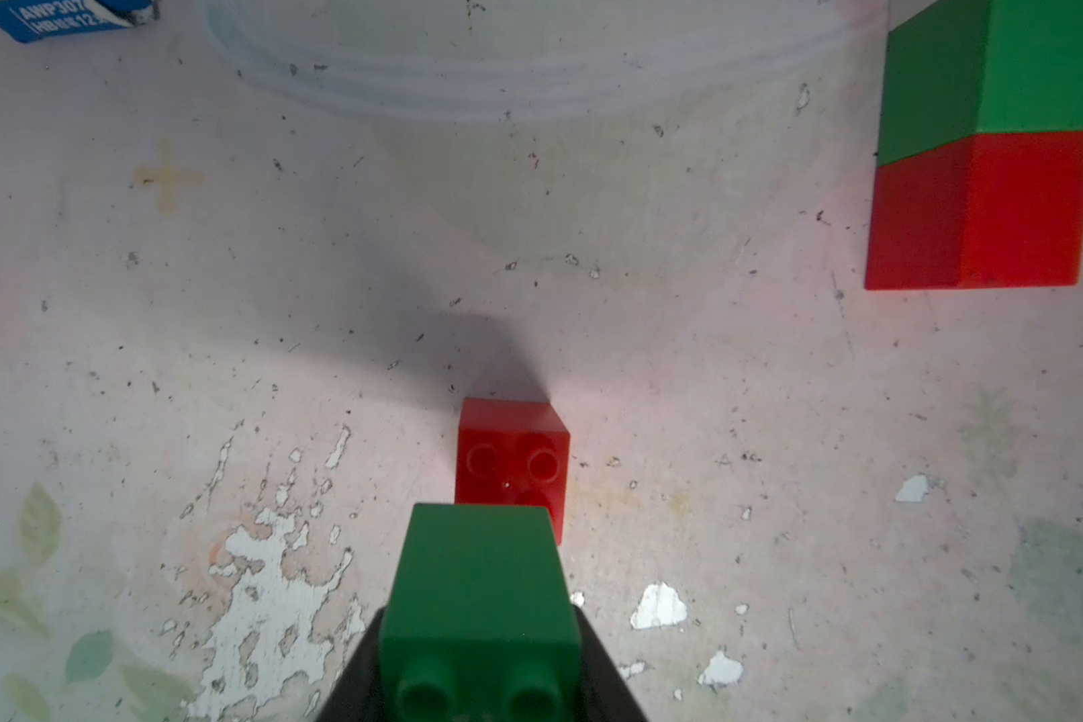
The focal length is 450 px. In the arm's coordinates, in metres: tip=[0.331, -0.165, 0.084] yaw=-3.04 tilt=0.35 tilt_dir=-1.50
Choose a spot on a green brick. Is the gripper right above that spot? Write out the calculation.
Green brick: at (479, 594)
Going straight down, the gripper lands at: (478, 611)
Error right in the image ≈ 0.000 m
Error up in the image ≈ 0.015 m
Image right, in the arm's axes = (cos(yaw), sin(yaw)) = (cos(-3.04), sin(-3.04)) = (-0.995, -0.101)
Image up, in the arm's axes = (-sin(yaw), cos(yaw)) = (0.101, -0.995)
Move = error right × image right + error up × image up = 0.000 × (-0.995, -0.101) + 0.015 × (0.101, -0.995) = (0.002, -0.015) m
Goal = tip + move = (0.331, -0.165) + (0.002, -0.015) = (0.333, -0.180) m
Length of the move = √(0.002² + (-0.015)²) = 0.015 m
Lined up (within 0.02 m)? 0.015 < 0.02, so yes
